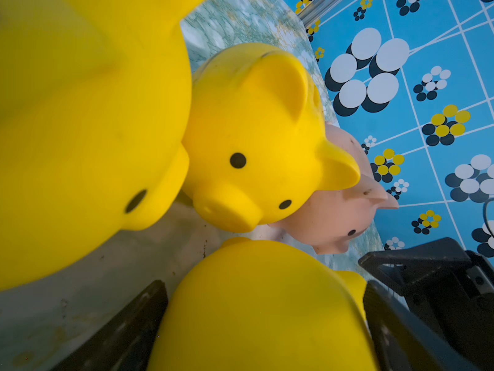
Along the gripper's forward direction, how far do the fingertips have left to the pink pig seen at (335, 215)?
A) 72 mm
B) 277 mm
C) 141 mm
A
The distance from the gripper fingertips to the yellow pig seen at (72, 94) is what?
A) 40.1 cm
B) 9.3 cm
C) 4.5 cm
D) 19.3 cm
B
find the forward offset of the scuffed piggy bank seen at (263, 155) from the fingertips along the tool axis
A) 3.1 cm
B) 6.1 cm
A
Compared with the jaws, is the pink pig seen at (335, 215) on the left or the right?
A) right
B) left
A
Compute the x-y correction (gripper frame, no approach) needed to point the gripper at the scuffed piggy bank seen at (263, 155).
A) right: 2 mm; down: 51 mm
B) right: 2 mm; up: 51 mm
B
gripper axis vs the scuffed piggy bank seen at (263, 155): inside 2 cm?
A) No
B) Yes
A
